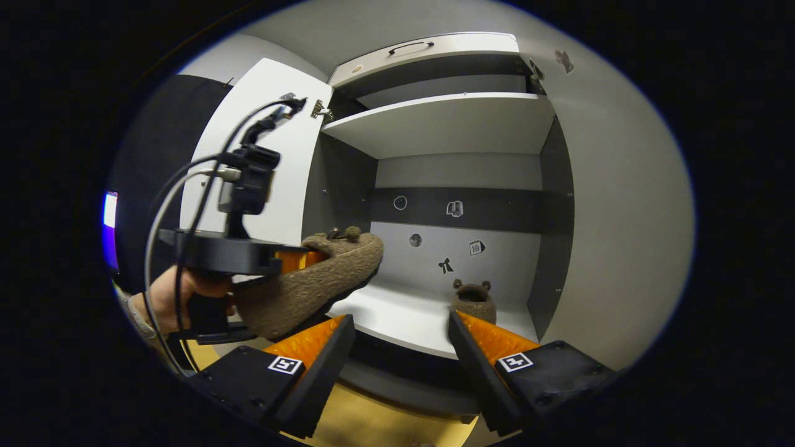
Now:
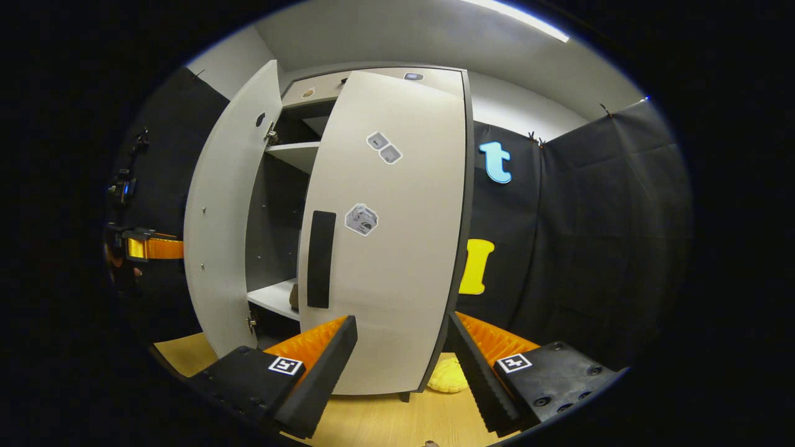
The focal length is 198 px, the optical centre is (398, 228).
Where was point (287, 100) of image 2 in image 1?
[336, 80]
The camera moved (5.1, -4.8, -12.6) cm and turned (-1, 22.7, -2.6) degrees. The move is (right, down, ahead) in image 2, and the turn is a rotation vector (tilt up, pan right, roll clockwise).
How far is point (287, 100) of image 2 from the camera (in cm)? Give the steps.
In image 1: (336, 80)
Lens distortion: too large to triangulate
Estimated depth ≈ 41.1 cm
